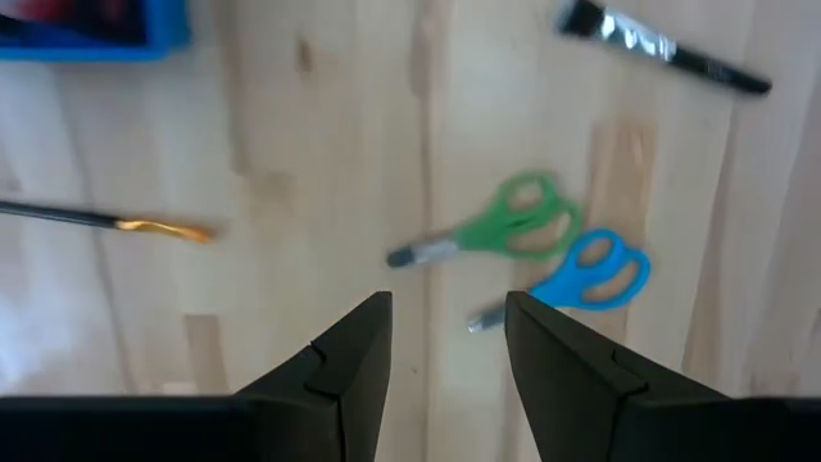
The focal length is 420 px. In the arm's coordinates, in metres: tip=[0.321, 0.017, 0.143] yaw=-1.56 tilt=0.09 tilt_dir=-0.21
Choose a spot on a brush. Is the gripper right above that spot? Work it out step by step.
Brush: at (592, 21)
Spot straight below the gripper: (426, 200)
Error right in the image ≈ 0.092 m
Error up in the image ≈ 0.102 m
Image right, in the arm's axes = (cos(yaw), sin(yaw)) = (cos(-1.56), sin(-1.56)) = (0.011, -1.000)
Image up, in the arm's axes = (-sin(yaw), cos(yaw)) = (1.000, 0.011)
Move = error right × image right + error up × image up = 0.092 × (0.011, -1.000) + 0.102 × (1.000, 0.011) = (0.103, -0.091) m
New position = tip + move = (0.321, 0.017) + (0.103, -0.091) = (0.424, -0.074) m
Distance to move = √(0.103² + (-0.091)²) = 0.137 m
Lined up (within 0.02 m)? 0.137 ≥ 0.02, so no
